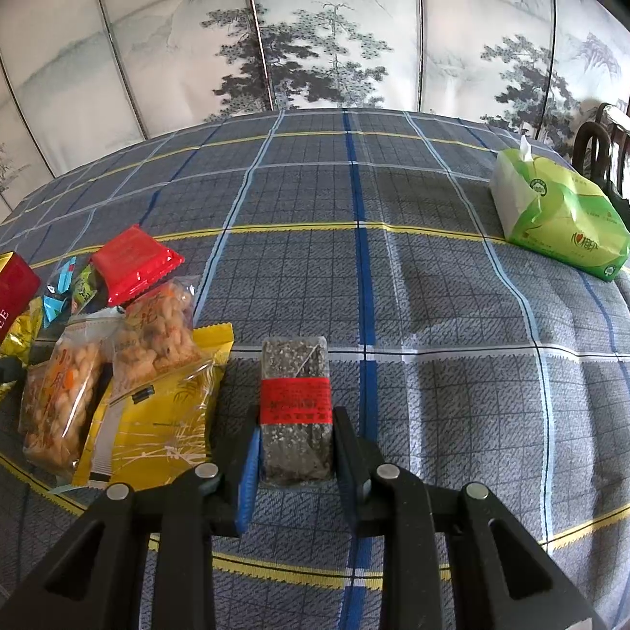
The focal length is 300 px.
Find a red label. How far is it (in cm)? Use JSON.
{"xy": [289, 401], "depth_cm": 10.8}
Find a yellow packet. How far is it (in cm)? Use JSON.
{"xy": [160, 429], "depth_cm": 11.6}
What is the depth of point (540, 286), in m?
0.162
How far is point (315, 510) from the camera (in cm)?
11.3
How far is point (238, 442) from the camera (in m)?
0.089
